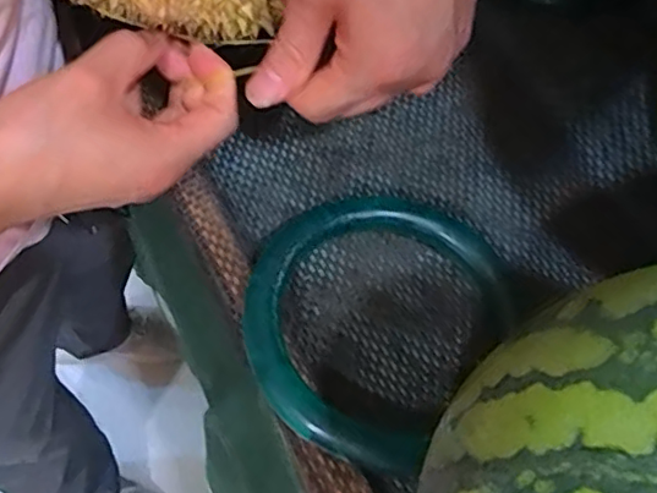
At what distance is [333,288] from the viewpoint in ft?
1.21

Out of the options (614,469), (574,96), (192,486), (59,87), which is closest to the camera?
(614,469)

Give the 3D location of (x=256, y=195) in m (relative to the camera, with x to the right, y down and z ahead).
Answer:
(-0.041, -0.029, 0.387)

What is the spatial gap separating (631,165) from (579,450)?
9.77 inches

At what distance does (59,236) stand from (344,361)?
0.915 feet

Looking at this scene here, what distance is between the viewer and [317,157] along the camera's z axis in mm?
404

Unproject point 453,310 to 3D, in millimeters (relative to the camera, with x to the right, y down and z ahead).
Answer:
(66, 34, 370)

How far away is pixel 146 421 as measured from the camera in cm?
126.5

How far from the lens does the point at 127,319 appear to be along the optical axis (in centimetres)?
125.9

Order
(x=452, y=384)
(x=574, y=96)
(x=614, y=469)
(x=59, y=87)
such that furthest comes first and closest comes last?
(x=574, y=96) → (x=452, y=384) → (x=59, y=87) → (x=614, y=469)

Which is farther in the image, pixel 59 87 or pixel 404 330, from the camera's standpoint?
pixel 404 330

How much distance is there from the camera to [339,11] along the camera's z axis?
0.910 feet

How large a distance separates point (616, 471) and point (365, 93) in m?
0.18

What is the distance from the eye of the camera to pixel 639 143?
38.2cm

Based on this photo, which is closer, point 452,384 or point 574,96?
point 452,384

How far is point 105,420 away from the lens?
1242 millimetres

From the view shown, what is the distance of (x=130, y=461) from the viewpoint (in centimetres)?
122.5

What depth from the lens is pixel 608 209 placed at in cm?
37.3

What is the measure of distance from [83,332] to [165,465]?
31.2cm

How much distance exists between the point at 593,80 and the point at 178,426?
107.6 centimetres

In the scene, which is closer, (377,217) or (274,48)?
(274,48)

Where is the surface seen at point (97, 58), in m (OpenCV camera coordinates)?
(-0.106, -0.086, 0.303)

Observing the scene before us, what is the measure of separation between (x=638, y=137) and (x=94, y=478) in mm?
924
